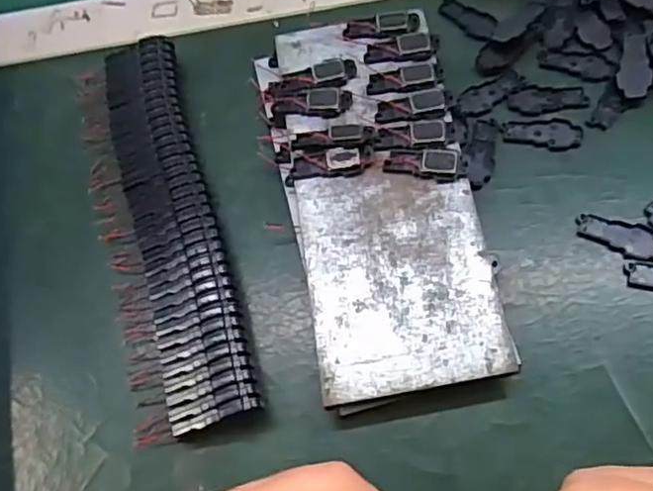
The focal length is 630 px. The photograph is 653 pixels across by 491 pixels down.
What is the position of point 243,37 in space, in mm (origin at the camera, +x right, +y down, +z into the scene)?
(-46, -117, 362)

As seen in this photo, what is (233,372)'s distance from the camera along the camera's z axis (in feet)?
0.875

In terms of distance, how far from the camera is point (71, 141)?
353 millimetres

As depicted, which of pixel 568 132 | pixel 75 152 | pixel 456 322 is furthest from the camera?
pixel 75 152

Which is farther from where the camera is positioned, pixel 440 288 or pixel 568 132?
pixel 568 132

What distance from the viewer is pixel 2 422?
0.950 feet

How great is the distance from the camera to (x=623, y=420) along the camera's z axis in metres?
0.248

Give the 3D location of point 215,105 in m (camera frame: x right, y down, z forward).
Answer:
(-0.059, -0.075, 0.346)

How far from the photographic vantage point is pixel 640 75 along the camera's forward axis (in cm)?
30.6

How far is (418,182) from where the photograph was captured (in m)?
0.291

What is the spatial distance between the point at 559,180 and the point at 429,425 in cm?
13.2

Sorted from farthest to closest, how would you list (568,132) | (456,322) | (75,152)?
(75,152) > (568,132) > (456,322)

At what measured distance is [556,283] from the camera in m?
0.277

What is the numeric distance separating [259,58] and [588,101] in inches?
6.89

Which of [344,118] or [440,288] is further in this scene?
[344,118]

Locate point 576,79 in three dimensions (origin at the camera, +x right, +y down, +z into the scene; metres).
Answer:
(0.129, -0.086, 0.320)

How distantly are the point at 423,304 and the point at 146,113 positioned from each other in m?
0.176

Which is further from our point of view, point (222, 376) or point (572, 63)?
point (572, 63)

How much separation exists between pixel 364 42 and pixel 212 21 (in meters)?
0.099

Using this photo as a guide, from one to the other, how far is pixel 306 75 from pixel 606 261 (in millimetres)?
172

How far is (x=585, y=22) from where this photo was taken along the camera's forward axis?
0.330m

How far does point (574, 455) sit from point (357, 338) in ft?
0.324

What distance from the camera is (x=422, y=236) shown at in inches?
11.00
